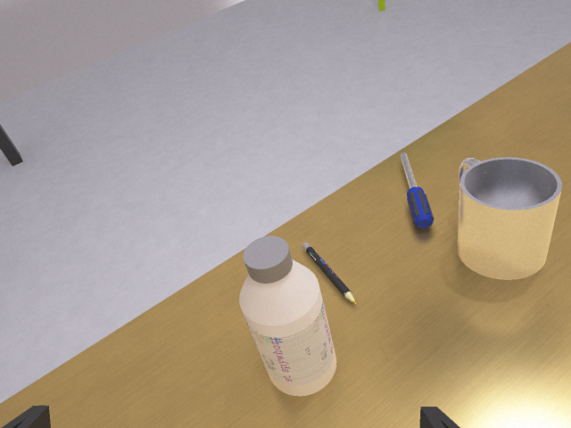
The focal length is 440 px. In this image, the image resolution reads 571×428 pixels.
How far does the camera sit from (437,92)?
225.2cm

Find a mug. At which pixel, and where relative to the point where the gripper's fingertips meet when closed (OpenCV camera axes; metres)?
[504, 229], offset (0.181, -0.037, 0.244)

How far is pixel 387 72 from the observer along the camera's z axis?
256.4cm

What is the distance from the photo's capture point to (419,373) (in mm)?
331

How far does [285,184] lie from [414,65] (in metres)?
1.23

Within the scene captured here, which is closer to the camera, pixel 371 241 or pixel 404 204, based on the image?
pixel 371 241

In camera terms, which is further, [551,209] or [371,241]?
[371,241]

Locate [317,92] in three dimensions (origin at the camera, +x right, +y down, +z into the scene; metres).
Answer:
(0.182, -0.710, 2.564)

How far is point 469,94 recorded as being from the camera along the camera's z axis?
7.118ft

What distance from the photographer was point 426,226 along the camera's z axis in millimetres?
440

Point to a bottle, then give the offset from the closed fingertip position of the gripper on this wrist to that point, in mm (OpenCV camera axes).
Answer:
[286, 318], offset (13, 18, 176)

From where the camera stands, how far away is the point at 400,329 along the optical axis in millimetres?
363

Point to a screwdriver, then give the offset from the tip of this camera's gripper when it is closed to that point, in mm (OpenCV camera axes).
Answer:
(417, 198), offset (147, -65, 353)

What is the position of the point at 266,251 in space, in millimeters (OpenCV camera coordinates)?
(-12, 24, 278)

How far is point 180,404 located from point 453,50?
2730 millimetres

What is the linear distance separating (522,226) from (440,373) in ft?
0.42

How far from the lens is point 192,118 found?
266.4cm

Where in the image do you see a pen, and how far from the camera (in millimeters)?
(328, 272), 416 millimeters

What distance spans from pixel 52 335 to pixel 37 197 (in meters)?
1.09

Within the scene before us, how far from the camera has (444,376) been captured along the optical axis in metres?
0.33

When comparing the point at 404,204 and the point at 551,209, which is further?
the point at 404,204
